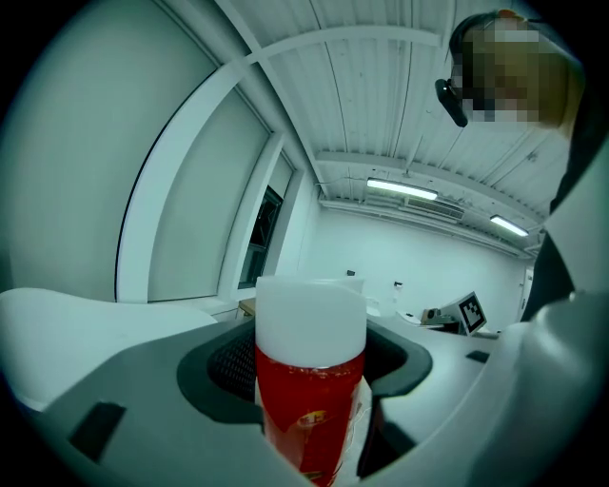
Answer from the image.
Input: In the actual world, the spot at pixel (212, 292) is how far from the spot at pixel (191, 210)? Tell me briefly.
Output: roughly 0.89 m
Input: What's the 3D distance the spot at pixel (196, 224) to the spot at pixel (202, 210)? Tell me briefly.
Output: Around 0.13 m.
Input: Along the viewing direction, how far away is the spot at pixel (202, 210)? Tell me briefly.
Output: 1.12 m from the camera.
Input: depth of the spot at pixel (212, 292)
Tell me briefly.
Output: Looks like 1.39 m.
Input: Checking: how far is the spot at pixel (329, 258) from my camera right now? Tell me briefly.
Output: I'd say 3.43 m.
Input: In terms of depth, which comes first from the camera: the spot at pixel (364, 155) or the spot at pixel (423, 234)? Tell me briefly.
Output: Looks like the spot at pixel (364, 155).
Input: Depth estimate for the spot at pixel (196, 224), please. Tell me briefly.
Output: 1.09 m.
